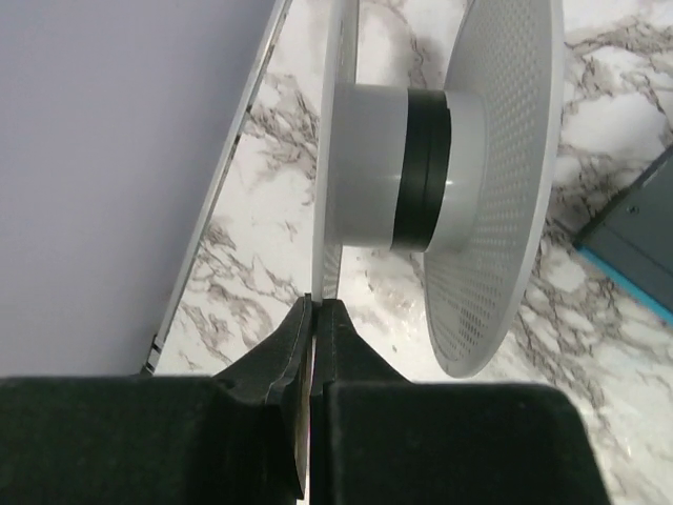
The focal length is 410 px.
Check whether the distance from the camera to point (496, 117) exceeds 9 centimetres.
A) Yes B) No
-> A
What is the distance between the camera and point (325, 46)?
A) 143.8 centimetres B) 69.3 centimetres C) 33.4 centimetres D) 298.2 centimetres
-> C
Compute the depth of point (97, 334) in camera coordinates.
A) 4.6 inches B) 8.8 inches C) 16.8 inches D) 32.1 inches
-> C
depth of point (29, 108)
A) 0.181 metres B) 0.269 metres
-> B
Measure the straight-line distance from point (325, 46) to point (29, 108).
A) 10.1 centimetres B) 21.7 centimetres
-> B
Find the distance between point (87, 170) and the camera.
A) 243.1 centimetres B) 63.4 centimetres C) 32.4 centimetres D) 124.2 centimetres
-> C
